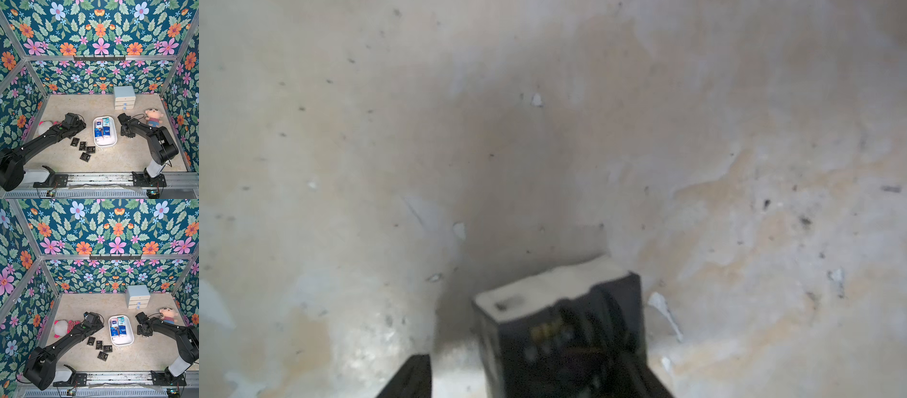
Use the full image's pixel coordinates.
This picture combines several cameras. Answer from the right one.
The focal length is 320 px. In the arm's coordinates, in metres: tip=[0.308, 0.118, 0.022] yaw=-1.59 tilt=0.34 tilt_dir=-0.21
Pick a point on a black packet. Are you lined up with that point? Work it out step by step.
Black packet: at (557, 322)
Spot straight below the gripper: (511, 375)
Offset right in the picture ≈ 0.011 m
Offset up in the picture ≈ 0.021 m
Picture right, in the arm's axes = (cos(yaw), sin(yaw)) = (cos(-1.59), sin(-1.59)) = (-0.019, -1.000)
Picture up, in the arm's axes = (-sin(yaw), cos(yaw)) = (1.000, -0.019)
Move = offset right × picture right + offset up × picture up = 0.011 × (-0.019, -1.000) + 0.021 × (1.000, -0.019) = (0.021, -0.011) m
New position = tip + move = (0.308, 0.118) + (0.021, -0.011) = (0.329, 0.107) m
Length of the move = √(0.021² + (-0.011)²) = 0.024 m
Lined up (within 0.02 m)? 0.024 ≥ 0.02, so no
